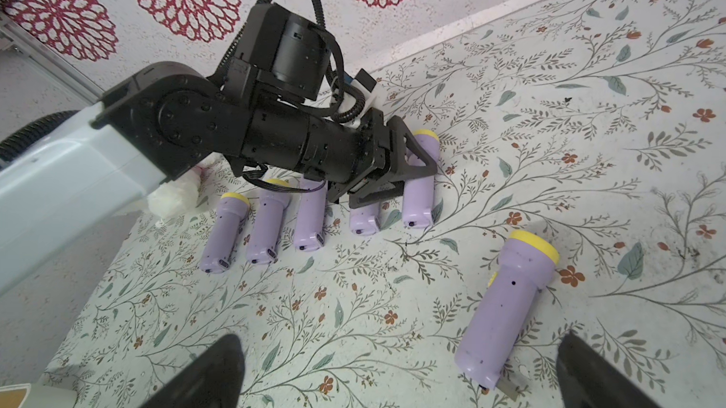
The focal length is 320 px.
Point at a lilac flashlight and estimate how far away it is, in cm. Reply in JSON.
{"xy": [272, 201], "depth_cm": 49.4}
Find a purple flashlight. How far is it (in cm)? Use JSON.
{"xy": [310, 215], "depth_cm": 44.3}
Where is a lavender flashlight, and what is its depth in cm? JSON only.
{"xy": [234, 203], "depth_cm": 53.3}
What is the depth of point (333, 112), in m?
0.315
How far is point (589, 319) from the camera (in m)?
0.264
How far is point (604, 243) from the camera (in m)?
0.292
